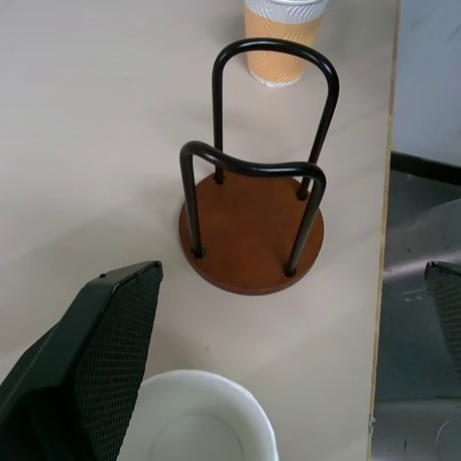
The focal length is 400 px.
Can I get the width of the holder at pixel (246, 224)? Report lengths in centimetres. About 6.5 cm.
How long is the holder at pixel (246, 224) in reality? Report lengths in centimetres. About 15.4 cm.
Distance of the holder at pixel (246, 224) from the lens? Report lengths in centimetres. About 29.0 cm.
